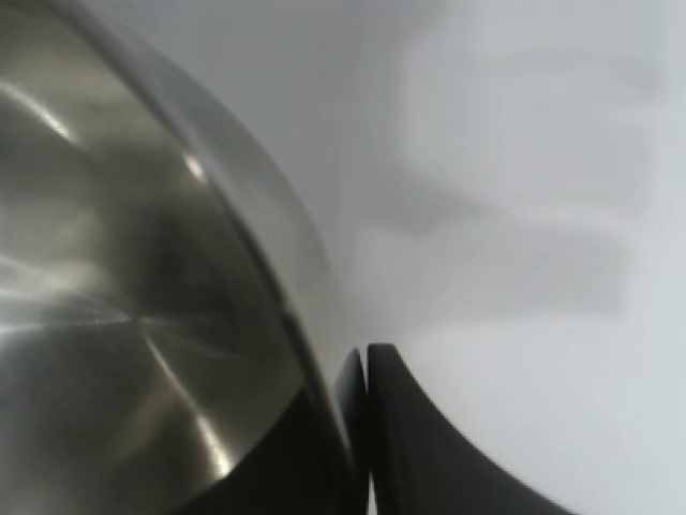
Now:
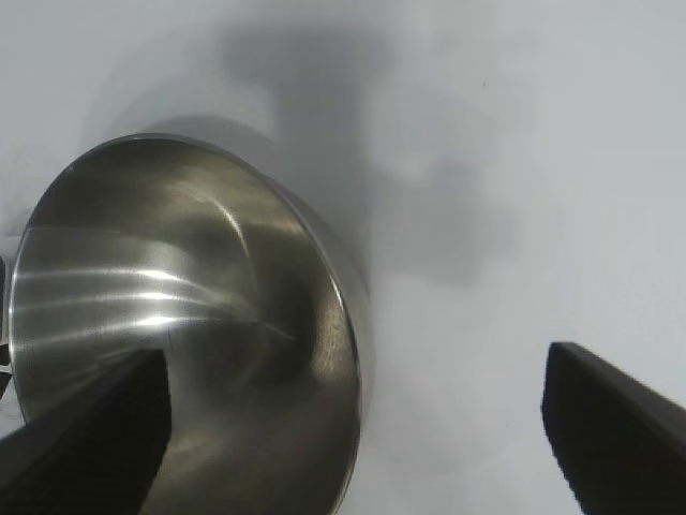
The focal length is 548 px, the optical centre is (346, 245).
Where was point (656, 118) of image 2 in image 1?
out of view
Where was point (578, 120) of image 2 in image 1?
out of view
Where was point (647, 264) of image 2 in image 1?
out of view
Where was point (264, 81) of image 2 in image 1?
out of view
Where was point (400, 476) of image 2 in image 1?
out of view
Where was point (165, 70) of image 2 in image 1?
out of view
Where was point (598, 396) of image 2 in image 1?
on the gripper
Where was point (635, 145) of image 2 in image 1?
out of view
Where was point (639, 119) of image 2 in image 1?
out of view
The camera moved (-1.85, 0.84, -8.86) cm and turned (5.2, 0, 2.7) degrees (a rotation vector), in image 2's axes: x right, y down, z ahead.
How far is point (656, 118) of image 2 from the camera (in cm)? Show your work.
Match in image 1: out of view, so can't triangulate
Depth by eye ~ 23.8 cm
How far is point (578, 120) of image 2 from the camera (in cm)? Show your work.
Match in image 1: out of view, so can't triangulate
Depth by eye ~ 24.9 cm
